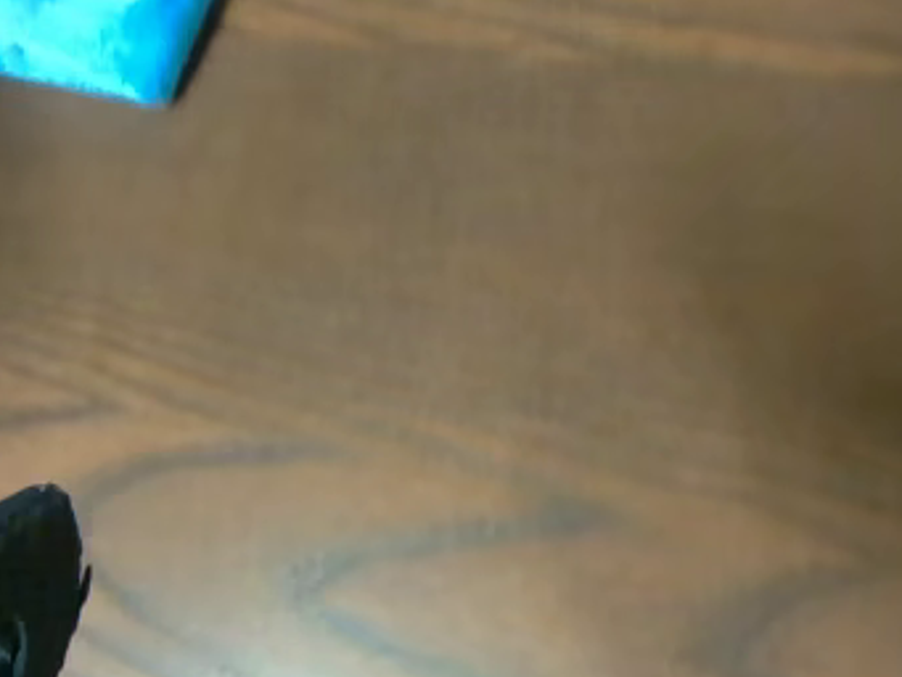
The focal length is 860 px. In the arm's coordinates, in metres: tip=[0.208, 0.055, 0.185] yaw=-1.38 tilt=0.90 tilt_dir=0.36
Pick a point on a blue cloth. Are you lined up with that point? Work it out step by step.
Blue cloth: pixel (67, 1)
Going straight down, the gripper lands at: (618, 628)
Offset right in the picture ~ -0.226 m
Offset up in the picture ~ 0.255 m
Picture right, in the arm's axes = (cos(yaw), sin(yaw)) = (cos(-1.38), sin(-1.38)) = (0.190, -0.982)
Picture up, in the arm's axes = (-sin(yaw), cos(yaw)) = (0.982, 0.190)
Move = offset right * picture right + offset up * picture up = -0.226 * (0.190, -0.982) + 0.255 * (0.982, 0.190) = (0.207, 0.270) m
Goal = tip + move = (0.208, 0.055) + (0.207, 0.270) = (0.415, 0.325) m
Distance to move = sqrt(0.207**2 + 0.270**2) = 0.340 m
Lined up (within 0.02 m)? 0.340 >= 0.02, so no
